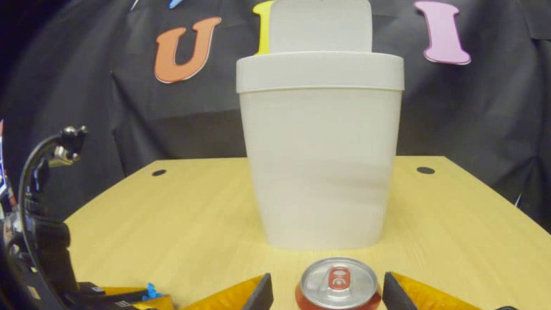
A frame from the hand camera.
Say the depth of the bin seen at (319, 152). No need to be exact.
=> 252 mm
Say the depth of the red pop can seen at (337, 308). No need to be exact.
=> 102 mm
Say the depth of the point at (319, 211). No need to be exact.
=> 279 mm
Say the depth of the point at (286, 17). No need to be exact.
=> 363 mm
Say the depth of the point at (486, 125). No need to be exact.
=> 512 mm
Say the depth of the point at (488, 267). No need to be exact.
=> 167 mm
